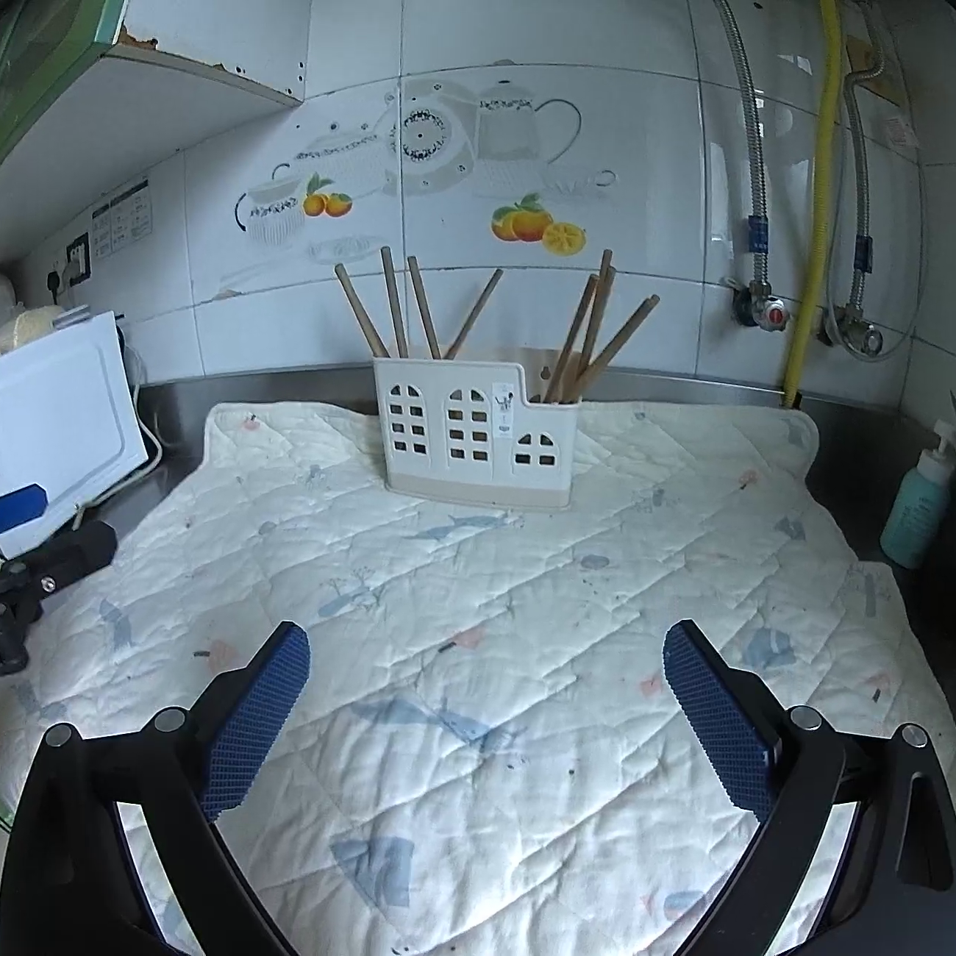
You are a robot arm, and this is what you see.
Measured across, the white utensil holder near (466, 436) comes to 19cm.
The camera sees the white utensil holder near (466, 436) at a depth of 41cm.
